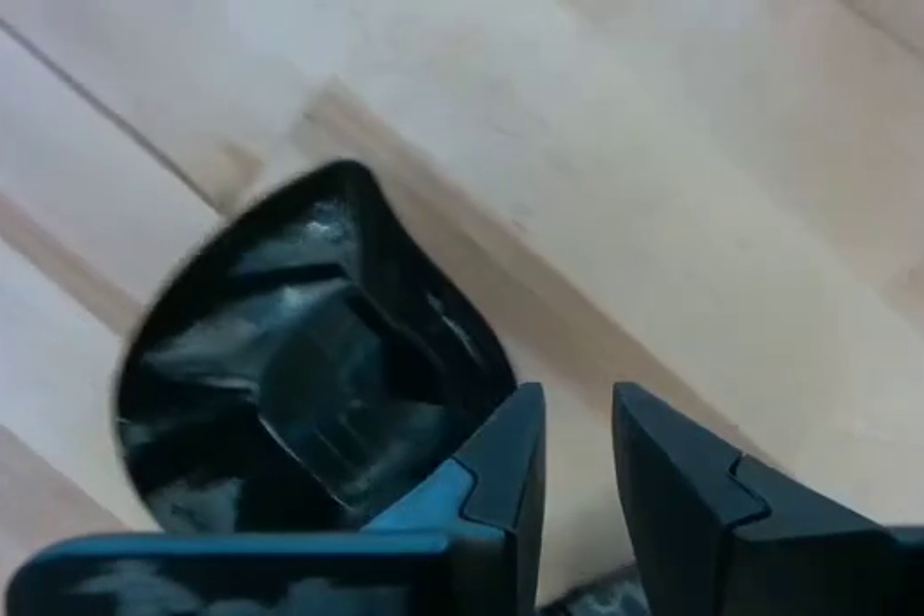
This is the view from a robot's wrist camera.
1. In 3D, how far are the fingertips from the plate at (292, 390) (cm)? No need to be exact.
7 cm.
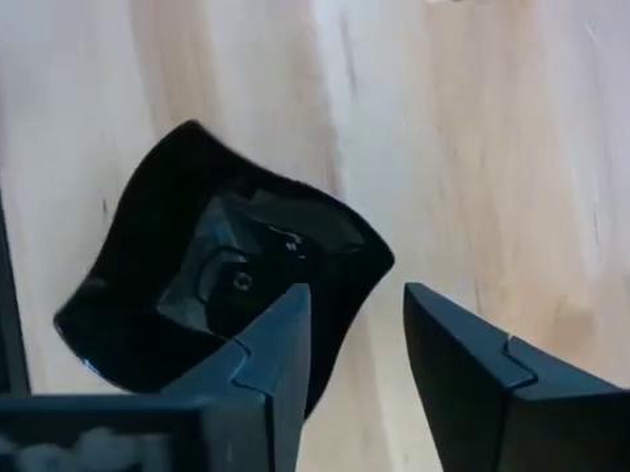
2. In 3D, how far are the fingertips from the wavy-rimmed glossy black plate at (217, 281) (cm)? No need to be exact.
8 cm.
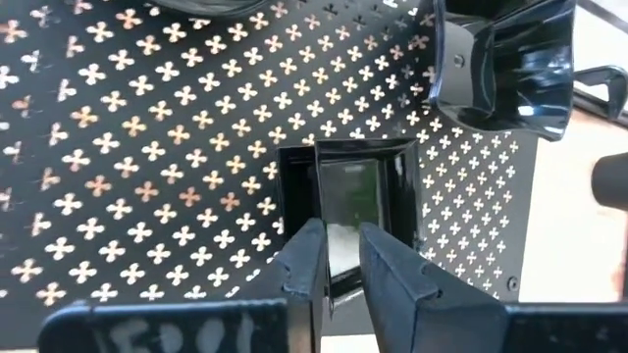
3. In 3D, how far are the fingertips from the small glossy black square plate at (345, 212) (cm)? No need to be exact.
4 cm.
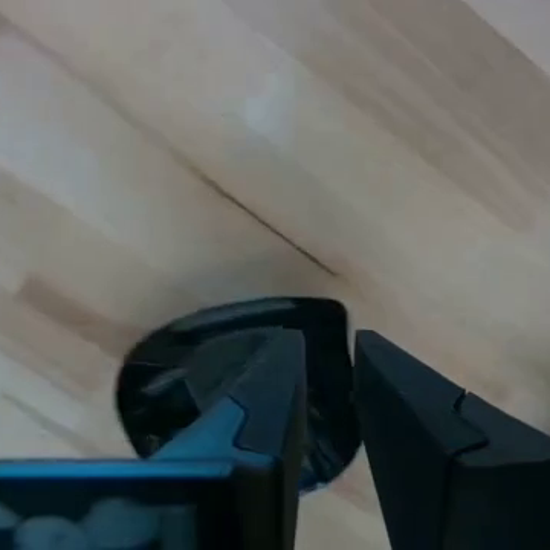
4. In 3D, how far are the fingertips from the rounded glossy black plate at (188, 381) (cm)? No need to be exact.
9 cm.
